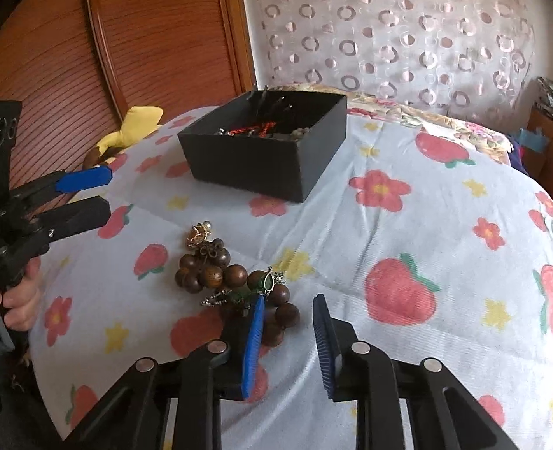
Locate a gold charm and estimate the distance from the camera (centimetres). (198,233), 17.6 centimetres
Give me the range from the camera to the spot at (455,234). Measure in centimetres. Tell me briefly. Around 14.9 centimetres.
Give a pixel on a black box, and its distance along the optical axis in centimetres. (259,167), 18.7 centimetres
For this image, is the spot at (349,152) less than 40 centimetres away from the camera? yes
